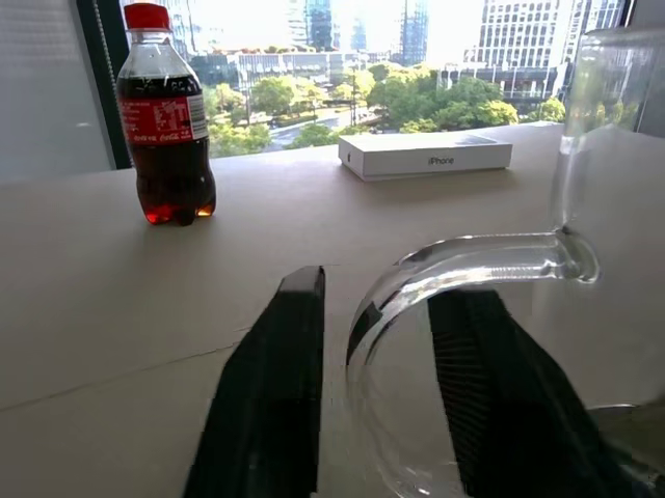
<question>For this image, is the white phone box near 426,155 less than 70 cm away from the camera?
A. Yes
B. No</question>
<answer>A</answer>
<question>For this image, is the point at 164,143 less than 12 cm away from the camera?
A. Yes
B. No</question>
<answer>B</answer>
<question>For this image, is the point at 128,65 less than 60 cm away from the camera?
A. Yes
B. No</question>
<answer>A</answer>
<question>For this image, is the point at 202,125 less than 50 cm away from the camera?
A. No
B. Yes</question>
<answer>B</answer>
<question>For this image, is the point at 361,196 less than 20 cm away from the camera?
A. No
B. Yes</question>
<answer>A</answer>
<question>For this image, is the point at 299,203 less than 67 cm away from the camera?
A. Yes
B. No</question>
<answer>A</answer>
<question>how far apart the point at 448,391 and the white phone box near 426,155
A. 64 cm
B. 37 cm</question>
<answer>B</answer>
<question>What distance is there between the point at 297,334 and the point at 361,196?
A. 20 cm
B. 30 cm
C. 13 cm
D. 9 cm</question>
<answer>B</answer>
